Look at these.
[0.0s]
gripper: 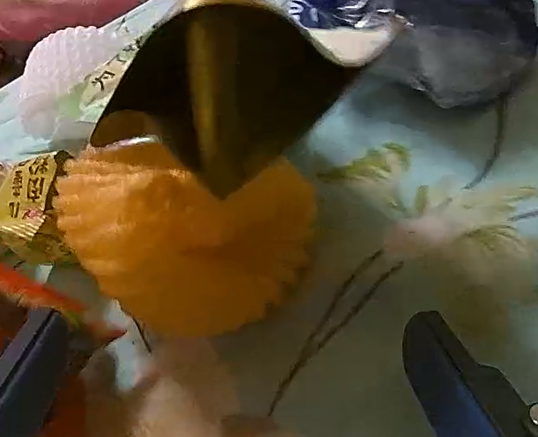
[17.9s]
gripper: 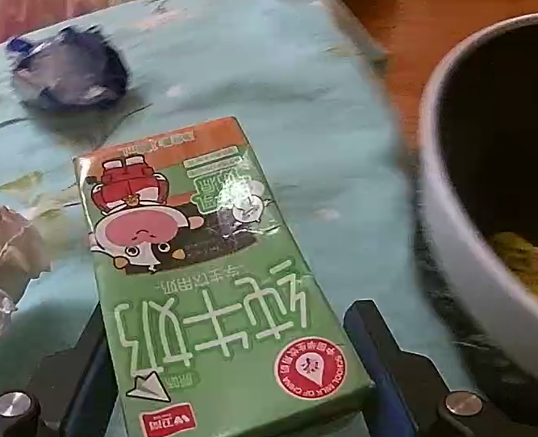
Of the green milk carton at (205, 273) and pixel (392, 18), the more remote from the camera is pixel (392, 18).
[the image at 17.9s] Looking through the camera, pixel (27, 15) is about 63 centimetres away.
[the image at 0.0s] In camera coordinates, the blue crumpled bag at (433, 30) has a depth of 13 centimetres.
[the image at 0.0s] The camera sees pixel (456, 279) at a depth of 12 centimetres.
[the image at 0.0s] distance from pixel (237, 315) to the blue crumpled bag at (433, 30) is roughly 9 centimetres
